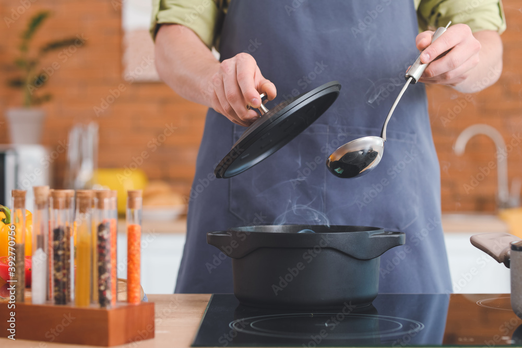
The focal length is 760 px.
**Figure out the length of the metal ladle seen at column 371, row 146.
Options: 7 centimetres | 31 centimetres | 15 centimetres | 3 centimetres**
31 centimetres

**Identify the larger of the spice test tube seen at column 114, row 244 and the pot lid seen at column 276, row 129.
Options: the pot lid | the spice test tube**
the pot lid

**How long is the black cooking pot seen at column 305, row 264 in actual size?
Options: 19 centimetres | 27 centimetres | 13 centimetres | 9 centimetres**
27 centimetres

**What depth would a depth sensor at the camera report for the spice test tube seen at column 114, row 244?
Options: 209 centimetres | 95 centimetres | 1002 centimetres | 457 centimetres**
95 centimetres

